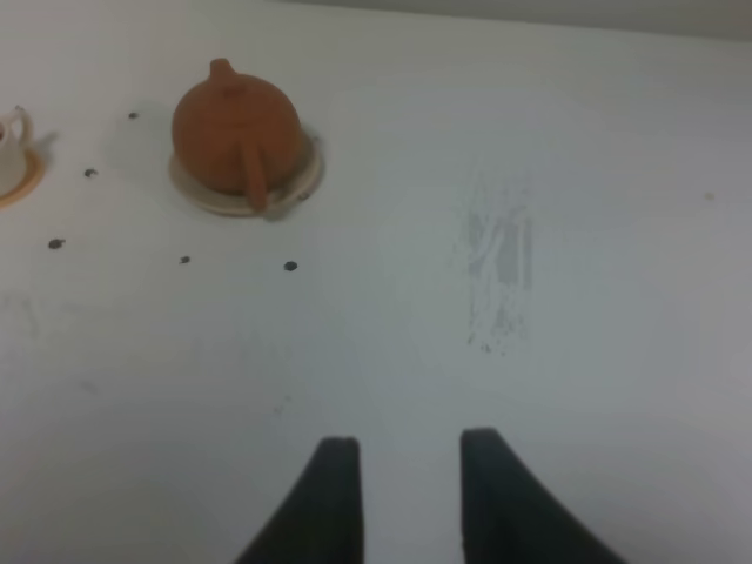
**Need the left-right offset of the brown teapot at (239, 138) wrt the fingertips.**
Looks like 8.2 centimetres left.

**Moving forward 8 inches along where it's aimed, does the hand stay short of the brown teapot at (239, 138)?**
Yep

